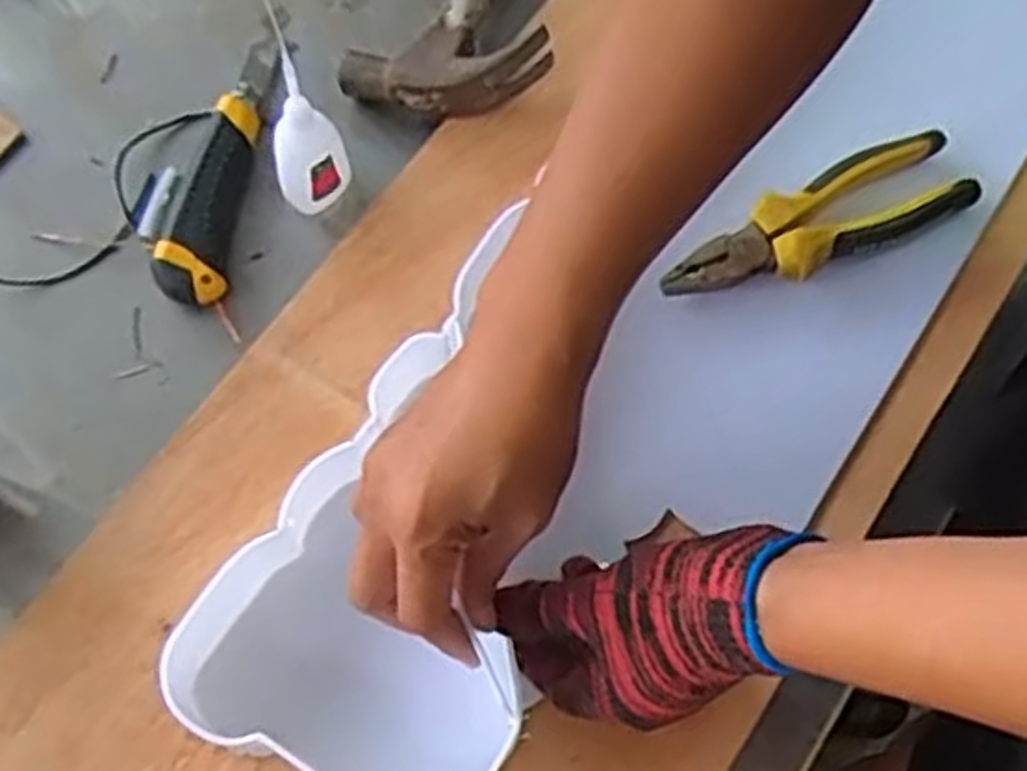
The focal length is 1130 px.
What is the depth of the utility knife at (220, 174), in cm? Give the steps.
Edges: (260, 45), (197, 310)
Actual span across the view: about 16.3 cm
Apparent span = sqrt((260 - 197)^2 + (310 - 45)^2) = 272 px
Depth = focal length * actual span / apparent span = 1130 * 16.3 / 272 = 67.7 cm
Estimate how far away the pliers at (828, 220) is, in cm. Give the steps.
Edges: (668, 297), (961, 178)
Actual span across the view: about 17.9 cm
Apparent span = sqrt((961 - 668)^2 + (297 - 178)^2) = 316 px
Depth = focal length * actual span / apparent span = 1130 * 17.9 / 316 = 64.0 cm
